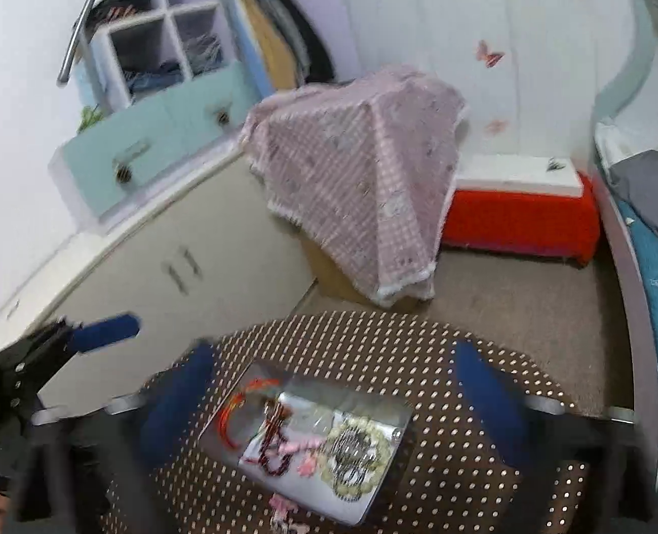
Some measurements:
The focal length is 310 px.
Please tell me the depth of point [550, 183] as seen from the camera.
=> around 964 mm
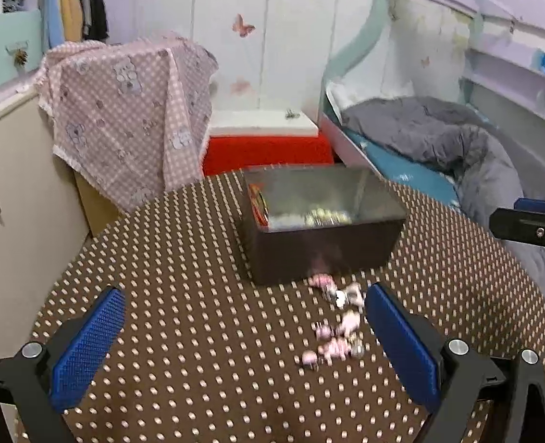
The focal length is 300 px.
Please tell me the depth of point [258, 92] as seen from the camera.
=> around 1577 mm
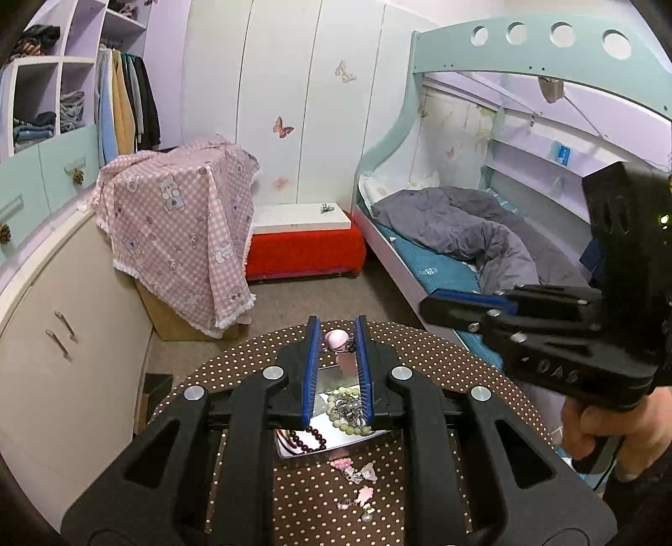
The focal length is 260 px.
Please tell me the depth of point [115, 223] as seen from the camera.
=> around 669 mm
